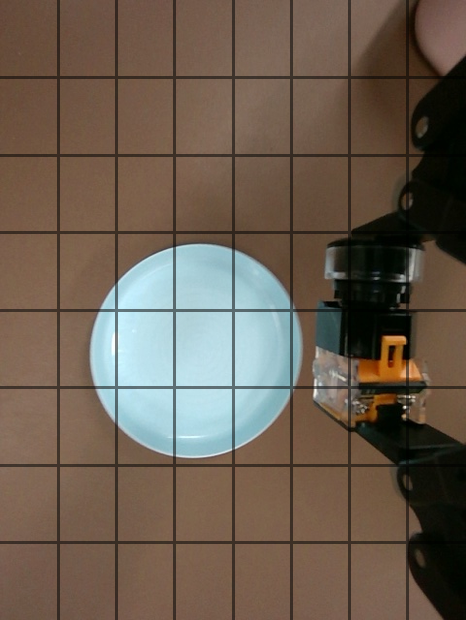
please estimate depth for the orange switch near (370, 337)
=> The camera is 126 millimetres from the orange switch near (370, 337).
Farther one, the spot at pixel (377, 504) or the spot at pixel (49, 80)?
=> It would be the spot at pixel (377, 504).
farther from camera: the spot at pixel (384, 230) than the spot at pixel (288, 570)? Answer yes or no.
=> No.
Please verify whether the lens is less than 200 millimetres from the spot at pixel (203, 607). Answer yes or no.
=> No.
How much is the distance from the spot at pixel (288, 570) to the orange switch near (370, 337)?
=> Somewhere around 350 millimetres.
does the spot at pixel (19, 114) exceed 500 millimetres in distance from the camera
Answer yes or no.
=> No.
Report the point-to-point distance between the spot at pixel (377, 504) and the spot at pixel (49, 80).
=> roughly 511 millimetres
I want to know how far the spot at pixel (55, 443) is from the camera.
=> About 308 millimetres from the camera.
